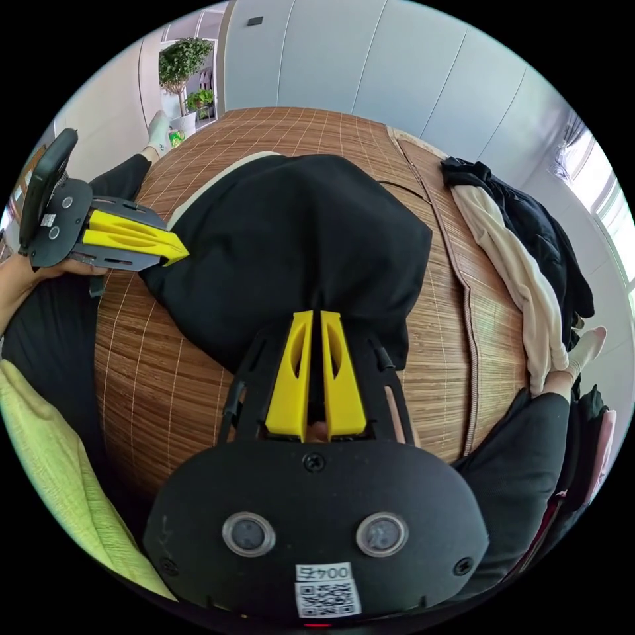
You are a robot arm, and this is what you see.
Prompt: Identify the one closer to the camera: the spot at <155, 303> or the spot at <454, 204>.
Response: spot at <155, 303>

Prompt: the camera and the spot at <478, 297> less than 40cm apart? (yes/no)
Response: yes

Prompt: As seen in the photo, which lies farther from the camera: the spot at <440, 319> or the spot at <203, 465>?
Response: spot at <440, 319>

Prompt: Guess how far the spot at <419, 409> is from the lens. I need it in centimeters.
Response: 18.9

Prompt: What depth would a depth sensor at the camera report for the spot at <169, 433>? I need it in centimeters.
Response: 14.6

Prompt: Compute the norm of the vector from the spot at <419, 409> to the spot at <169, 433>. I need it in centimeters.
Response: 29.6

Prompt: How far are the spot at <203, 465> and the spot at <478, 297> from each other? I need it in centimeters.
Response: 39.9

